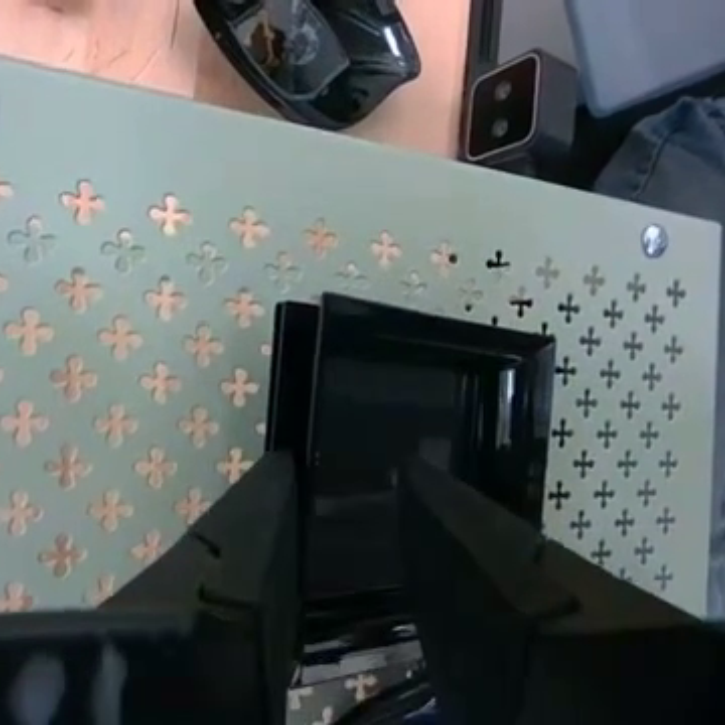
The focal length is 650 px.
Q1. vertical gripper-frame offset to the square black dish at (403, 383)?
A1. 8 mm up

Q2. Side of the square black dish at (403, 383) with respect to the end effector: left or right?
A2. Right

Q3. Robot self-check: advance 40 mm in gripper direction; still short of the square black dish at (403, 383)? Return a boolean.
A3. False

